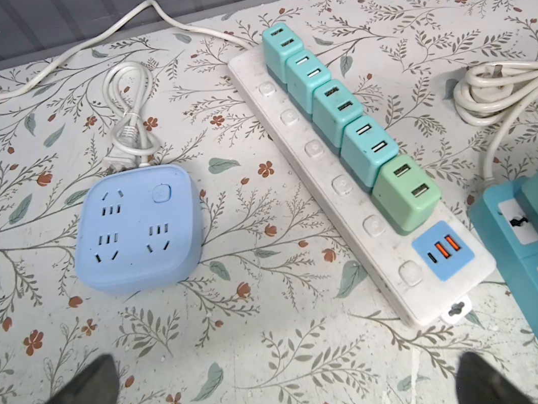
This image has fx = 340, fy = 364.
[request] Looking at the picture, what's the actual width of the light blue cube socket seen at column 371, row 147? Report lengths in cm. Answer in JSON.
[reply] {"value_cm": 4.0}
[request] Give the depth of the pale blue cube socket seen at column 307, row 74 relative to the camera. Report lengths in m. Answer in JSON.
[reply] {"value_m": 0.290}
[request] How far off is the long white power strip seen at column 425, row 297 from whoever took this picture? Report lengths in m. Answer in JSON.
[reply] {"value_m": 0.244}
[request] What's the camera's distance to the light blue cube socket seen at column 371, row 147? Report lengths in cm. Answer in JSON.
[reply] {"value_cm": 25.3}
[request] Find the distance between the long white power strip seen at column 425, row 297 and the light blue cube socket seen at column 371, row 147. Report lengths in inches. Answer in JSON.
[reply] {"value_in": 4.2}
